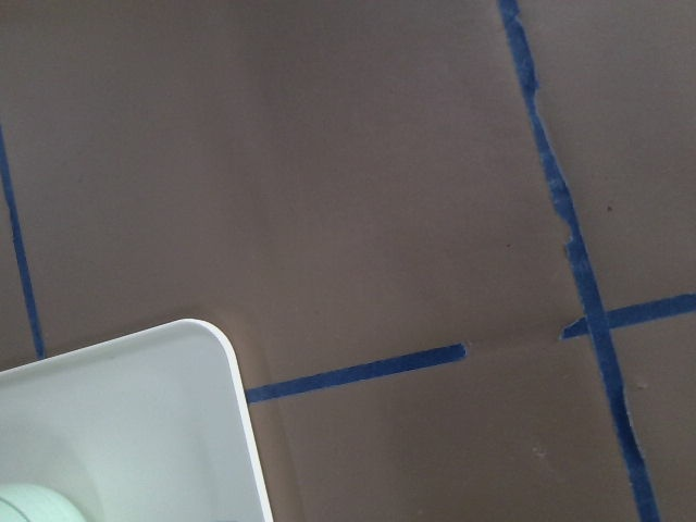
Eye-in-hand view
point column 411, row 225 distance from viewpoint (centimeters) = 31
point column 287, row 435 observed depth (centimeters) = 33
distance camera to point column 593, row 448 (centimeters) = 27
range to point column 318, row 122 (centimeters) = 33
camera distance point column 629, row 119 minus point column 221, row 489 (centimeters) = -7
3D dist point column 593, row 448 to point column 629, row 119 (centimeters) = 18
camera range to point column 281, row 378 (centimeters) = 33
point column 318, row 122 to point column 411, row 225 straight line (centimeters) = 9
